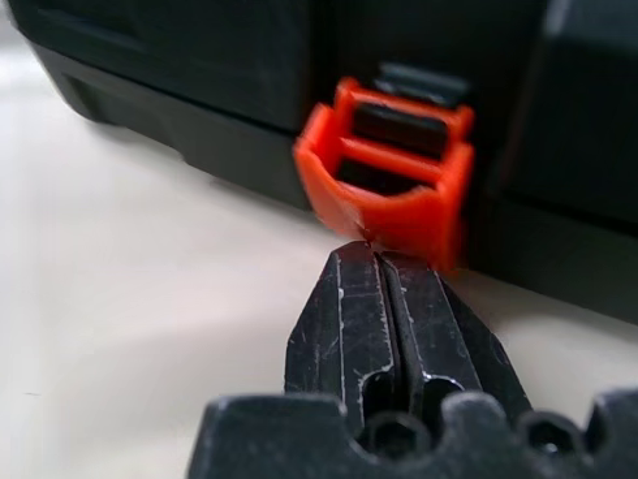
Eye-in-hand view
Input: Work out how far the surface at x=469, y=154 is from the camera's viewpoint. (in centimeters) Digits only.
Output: 8
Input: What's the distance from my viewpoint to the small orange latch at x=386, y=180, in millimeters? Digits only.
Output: 84
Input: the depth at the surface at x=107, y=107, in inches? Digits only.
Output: 5
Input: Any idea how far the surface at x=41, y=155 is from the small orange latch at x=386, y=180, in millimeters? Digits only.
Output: 105
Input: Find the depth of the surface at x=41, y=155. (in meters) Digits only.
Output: 0.14
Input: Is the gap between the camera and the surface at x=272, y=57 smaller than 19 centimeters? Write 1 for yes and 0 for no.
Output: 1
